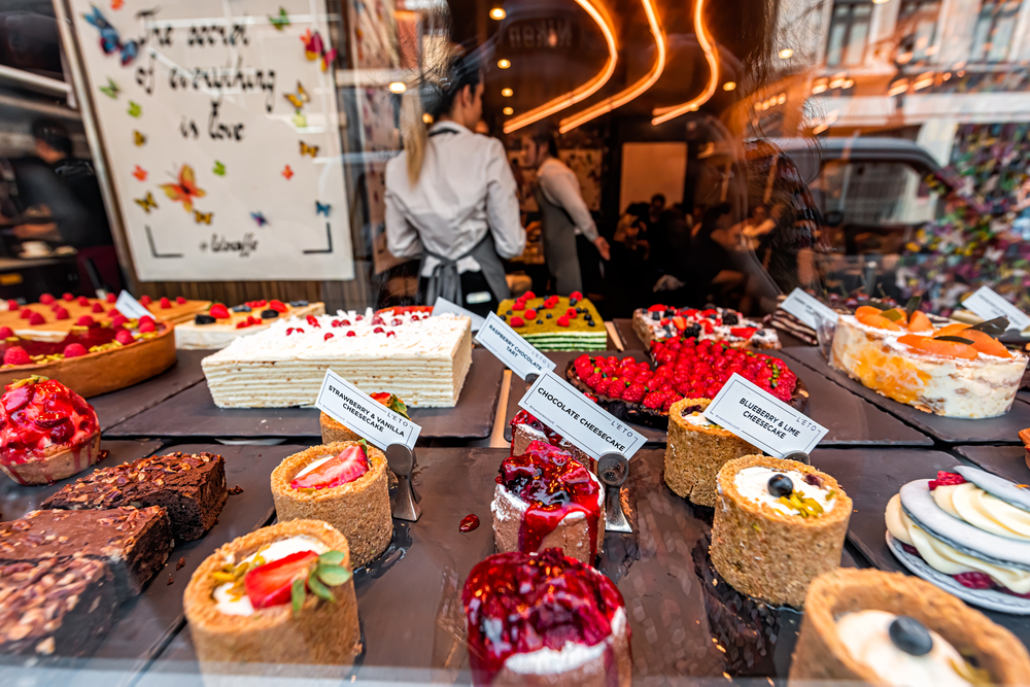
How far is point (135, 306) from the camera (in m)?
0.766
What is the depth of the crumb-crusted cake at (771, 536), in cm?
29.1
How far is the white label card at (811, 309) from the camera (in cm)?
70.8
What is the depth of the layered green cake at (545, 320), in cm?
73.9
